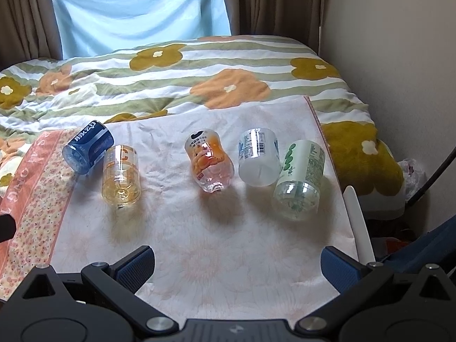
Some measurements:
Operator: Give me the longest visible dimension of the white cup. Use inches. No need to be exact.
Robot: 3in.
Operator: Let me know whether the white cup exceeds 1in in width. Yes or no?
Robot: Yes.
